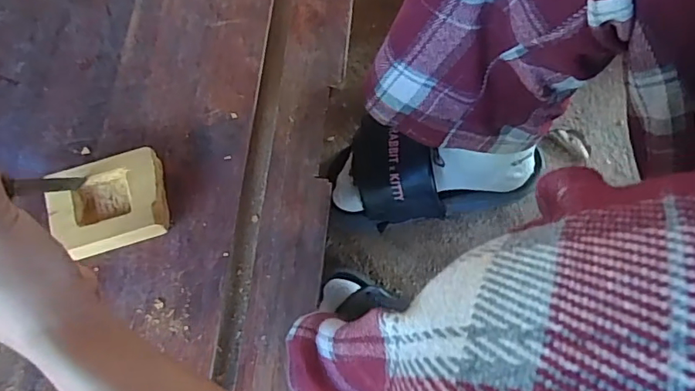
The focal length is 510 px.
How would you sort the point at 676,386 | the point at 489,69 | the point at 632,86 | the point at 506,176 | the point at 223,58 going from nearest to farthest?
the point at 676,386 < the point at 632,86 < the point at 489,69 < the point at 223,58 < the point at 506,176

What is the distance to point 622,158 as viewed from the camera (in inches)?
24.93

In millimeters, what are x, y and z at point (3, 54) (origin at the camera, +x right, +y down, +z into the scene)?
(-310, -127, 464)

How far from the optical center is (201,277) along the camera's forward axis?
0.40 metres

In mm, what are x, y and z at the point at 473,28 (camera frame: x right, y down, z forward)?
(83, -110, 337)

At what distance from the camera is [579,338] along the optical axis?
83mm

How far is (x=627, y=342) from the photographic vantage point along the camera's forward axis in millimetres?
79

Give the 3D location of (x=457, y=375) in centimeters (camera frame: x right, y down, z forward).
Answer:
(2.0, 3.3, 9.5)

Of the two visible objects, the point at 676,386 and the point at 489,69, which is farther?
the point at 489,69

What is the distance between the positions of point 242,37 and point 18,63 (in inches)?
7.88

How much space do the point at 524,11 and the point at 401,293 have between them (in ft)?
1.18

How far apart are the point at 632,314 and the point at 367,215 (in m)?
0.48

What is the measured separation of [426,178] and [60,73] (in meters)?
0.35

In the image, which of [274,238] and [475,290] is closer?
[475,290]

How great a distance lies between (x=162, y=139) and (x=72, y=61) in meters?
0.12

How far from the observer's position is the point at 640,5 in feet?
0.78

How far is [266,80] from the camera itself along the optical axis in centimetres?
45.8

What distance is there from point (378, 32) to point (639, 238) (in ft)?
2.09

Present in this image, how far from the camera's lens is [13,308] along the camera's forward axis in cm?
22.6

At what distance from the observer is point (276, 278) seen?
402 mm

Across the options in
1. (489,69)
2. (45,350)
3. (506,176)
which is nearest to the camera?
(45,350)

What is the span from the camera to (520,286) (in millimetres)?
96
